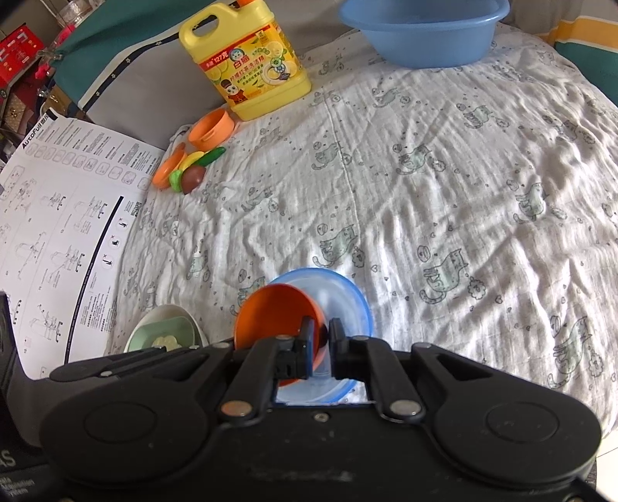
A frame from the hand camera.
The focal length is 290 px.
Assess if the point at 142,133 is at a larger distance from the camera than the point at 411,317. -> Yes.
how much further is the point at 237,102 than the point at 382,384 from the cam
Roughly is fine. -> 37 cm.
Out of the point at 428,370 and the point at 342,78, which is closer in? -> The point at 428,370.
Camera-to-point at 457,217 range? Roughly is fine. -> 22 cm.
